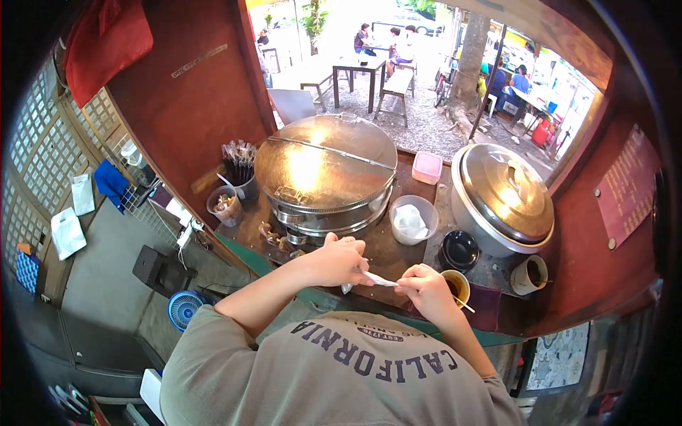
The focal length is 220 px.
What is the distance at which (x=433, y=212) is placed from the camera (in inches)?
24.42

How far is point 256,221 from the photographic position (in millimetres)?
711

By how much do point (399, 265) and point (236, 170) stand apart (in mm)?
615

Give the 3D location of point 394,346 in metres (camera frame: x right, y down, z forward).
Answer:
(0.074, 0.164, 0.255)

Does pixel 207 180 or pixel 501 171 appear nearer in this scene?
pixel 501 171

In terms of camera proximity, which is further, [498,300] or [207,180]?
[207,180]

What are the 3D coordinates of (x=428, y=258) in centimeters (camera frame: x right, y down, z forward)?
(26.9, 10.5, 61.1)

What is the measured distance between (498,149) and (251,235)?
0.918 m

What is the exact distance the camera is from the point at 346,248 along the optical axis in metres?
0.372

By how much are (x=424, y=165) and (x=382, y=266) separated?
408 millimetres

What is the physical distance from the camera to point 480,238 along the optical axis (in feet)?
1.797

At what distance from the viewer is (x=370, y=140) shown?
0.603 meters

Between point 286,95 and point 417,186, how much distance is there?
60.5 cm

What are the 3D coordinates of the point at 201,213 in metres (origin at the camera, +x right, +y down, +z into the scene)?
(-0.456, -0.035, 0.626)

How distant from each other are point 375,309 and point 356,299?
0.215 ft

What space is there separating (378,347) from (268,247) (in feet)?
1.616

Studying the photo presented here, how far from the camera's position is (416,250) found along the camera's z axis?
63.6 cm

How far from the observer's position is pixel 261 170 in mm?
550

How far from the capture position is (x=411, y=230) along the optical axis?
62.8 cm

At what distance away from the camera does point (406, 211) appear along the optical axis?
2.173 ft
